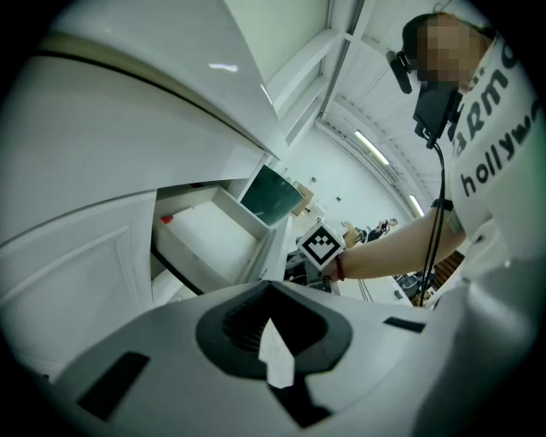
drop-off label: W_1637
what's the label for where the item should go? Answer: the drop-off label is W_1637.
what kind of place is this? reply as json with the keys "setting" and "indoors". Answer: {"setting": "large room with white walls and ceiling lights", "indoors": true}
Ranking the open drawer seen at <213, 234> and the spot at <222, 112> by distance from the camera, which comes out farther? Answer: open drawer seen at <213, 234>
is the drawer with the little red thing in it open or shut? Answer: it's open.
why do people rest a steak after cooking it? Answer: resting lets the juices settle back into the meat so fewer run out when you cut it.
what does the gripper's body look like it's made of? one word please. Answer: plastic
